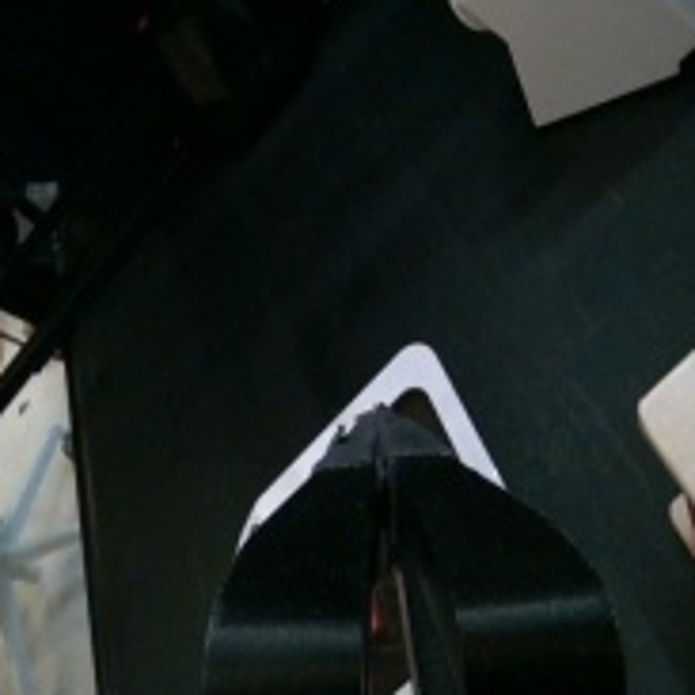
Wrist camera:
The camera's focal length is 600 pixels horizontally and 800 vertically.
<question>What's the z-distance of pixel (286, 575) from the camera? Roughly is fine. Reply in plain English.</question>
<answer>In camera coordinates, pixel (286, 575) has a depth of 8 cm.</answer>
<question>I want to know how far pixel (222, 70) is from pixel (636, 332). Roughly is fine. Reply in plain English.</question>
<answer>Between pixel (222, 70) and pixel (636, 332), the distance is 44 cm.</answer>
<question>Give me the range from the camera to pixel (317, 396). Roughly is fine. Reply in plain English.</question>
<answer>The distance between the lens and pixel (317, 396) is 45 cm.</answer>
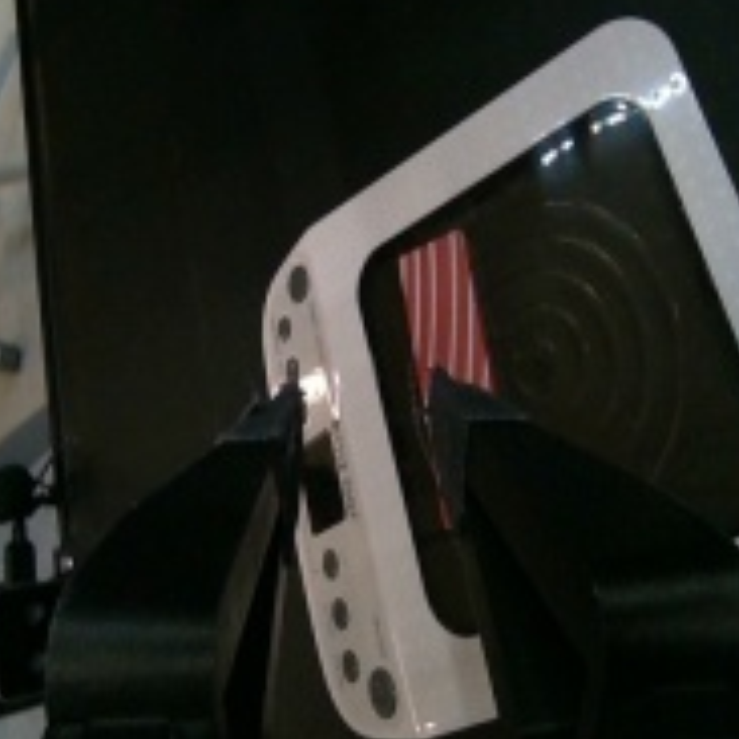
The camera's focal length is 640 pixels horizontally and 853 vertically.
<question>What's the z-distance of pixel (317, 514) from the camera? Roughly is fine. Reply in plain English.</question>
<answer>In camera coordinates, pixel (317, 514) has a depth of 26 cm.</answer>
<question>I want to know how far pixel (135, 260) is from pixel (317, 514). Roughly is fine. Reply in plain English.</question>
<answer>Between pixel (135, 260) and pixel (317, 514), the distance is 18 cm.</answer>
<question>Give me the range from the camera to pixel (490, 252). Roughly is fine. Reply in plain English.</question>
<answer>The distance between the lens and pixel (490, 252) is 24 cm.</answer>
